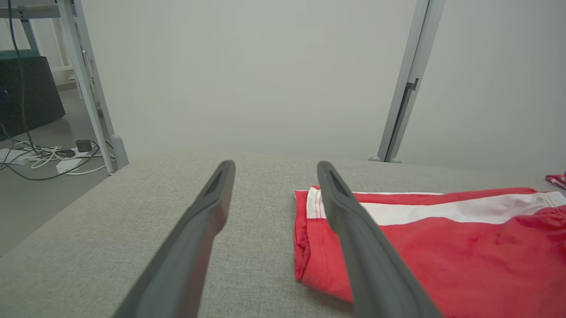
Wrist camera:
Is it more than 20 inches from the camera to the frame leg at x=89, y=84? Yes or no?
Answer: yes
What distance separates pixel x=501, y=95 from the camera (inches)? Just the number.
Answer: 24.6
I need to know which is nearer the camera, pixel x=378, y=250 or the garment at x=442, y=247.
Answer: pixel x=378, y=250
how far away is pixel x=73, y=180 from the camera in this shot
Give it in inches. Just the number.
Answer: 40.2
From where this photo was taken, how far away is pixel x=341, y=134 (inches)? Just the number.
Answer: 29.1
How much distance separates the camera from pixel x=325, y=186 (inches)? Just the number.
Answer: 3.6
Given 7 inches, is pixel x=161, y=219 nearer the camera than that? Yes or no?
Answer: no
